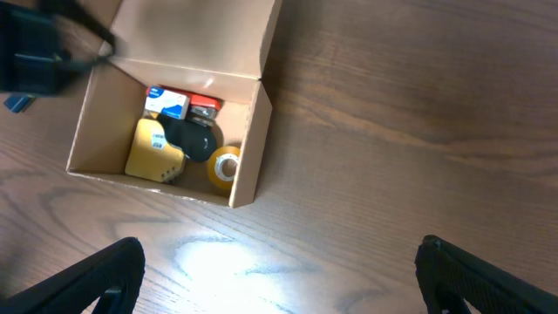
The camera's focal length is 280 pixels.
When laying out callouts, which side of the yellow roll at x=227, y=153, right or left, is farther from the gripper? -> left
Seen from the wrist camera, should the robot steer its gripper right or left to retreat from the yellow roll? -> right
